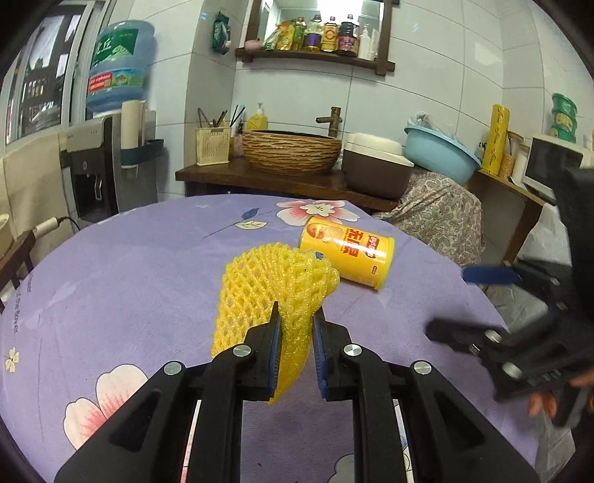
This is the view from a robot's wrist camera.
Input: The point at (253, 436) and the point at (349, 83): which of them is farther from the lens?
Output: point at (349, 83)
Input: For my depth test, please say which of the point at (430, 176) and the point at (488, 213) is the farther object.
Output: point at (488, 213)
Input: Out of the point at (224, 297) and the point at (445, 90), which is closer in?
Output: point at (224, 297)
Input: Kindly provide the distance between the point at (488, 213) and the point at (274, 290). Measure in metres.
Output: 1.316
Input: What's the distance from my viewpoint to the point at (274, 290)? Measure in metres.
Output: 0.131
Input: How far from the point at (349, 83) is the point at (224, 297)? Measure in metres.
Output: 1.108
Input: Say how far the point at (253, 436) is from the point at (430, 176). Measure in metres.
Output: 0.828
